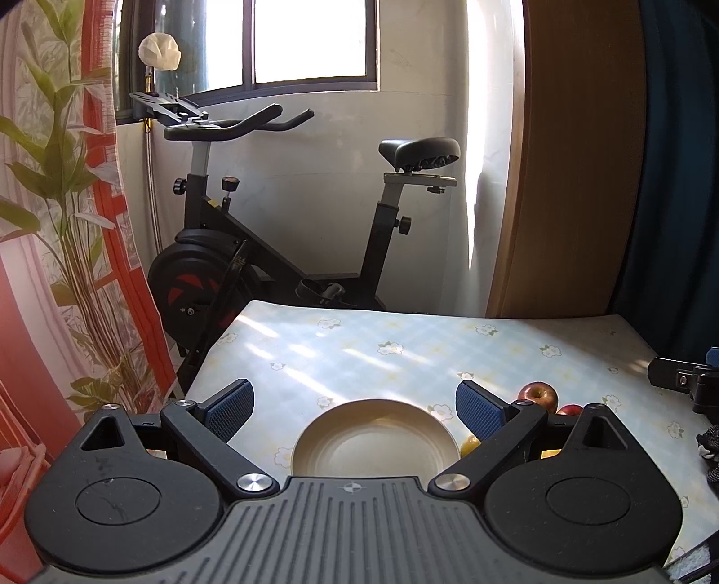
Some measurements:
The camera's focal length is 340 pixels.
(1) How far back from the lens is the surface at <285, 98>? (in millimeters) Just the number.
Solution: 996
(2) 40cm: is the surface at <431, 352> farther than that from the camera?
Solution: Yes
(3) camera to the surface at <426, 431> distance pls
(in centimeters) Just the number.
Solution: 40.9
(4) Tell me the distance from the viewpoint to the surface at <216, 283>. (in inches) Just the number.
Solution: 40.5
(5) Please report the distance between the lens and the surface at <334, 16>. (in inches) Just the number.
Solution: 36.4
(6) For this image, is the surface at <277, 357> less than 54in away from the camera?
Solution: Yes
